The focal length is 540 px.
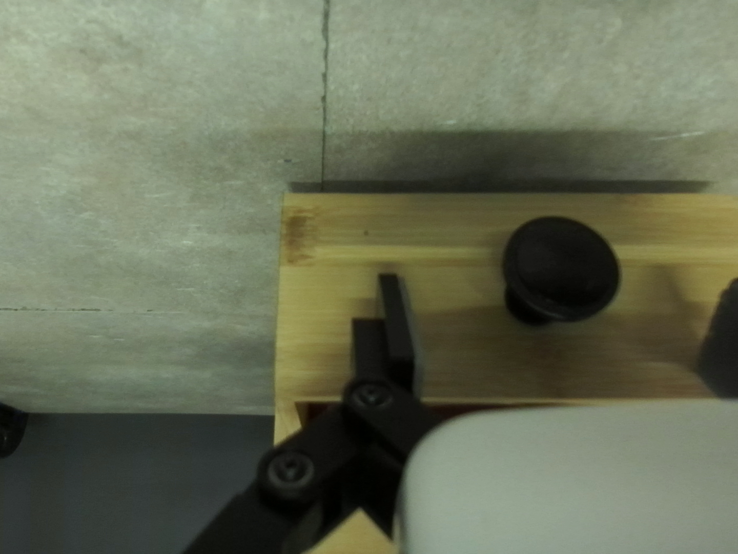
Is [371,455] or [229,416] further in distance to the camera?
[229,416]

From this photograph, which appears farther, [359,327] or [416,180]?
[416,180]

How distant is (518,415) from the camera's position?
0.08 m

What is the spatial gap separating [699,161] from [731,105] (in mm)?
27

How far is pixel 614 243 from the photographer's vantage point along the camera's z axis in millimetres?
182

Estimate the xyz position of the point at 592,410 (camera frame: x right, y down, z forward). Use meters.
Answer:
(0.033, 0.020, 0.083)

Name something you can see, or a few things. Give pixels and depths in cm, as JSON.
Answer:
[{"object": "wooden panel", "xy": [448, 241], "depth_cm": 17.7}, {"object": "black knob", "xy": [559, 268], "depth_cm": 16.3}]

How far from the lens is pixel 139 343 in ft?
1.17

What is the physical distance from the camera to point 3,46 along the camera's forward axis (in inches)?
5.29

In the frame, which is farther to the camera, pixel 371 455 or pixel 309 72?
pixel 309 72

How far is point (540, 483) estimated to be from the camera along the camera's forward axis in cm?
7.2

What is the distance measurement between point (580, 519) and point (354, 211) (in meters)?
0.13

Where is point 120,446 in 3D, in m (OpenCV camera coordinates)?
(-0.270, 0.184, 0.575)

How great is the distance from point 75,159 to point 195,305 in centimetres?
13.3

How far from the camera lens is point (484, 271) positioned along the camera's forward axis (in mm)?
174

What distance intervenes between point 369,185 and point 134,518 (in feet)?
1.70

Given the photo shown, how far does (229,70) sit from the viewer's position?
145mm

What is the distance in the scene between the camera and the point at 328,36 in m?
0.14
